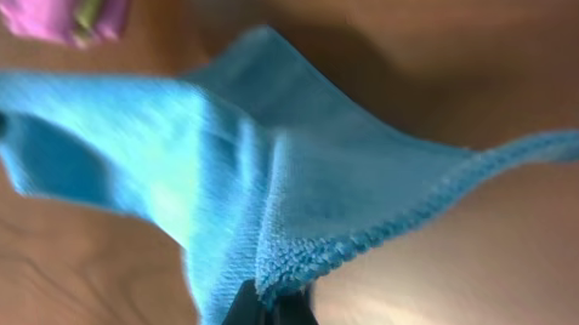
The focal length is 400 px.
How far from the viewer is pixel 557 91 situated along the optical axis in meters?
0.205

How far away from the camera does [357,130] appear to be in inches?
10.03

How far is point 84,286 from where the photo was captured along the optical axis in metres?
0.452

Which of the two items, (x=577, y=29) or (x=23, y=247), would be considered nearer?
(x=577, y=29)

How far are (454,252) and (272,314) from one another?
0.588 ft

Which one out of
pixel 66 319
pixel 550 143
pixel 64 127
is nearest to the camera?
pixel 550 143

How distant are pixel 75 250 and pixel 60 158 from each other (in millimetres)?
258

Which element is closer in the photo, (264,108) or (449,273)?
(449,273)

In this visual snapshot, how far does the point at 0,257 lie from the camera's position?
0.616 metres

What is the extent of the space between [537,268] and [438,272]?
0.048 m

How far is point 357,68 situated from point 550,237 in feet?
0.481

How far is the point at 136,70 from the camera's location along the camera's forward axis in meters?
0.421

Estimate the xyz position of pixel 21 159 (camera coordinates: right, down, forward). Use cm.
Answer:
(-17.8, -0.2, 24.8)

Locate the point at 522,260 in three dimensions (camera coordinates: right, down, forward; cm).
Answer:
(11.9, 5.0, 20.8)

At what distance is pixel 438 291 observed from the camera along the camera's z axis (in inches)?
9.04

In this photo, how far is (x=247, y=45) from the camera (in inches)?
12.63

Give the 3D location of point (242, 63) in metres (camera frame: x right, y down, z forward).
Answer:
(-0.039, -0.080, 0.315)

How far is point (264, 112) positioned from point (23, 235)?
1.620 feet

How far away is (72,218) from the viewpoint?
48.1cm

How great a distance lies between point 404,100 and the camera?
24.9cm

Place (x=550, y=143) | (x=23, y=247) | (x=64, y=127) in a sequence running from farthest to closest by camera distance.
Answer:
(x=23, y=247), (x=64, y=127), (x=550, y=143)

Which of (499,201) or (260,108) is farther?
(260,108)
